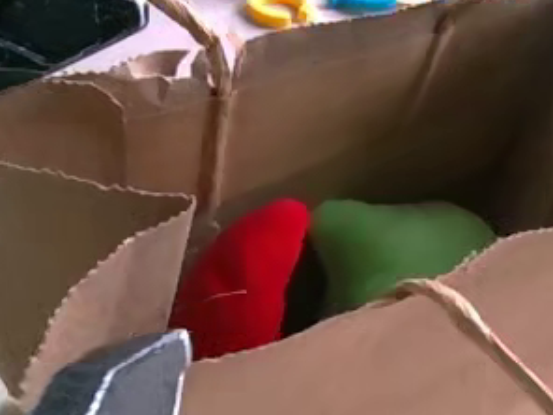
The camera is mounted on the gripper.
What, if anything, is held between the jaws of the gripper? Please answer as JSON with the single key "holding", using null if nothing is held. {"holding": null}
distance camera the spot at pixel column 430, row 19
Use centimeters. 24.8 cm
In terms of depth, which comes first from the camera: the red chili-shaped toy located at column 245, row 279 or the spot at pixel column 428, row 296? the spot at pixel column 428, row 296
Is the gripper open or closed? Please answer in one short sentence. The gripper is open.
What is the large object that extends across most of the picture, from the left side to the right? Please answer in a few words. A brown paper bag
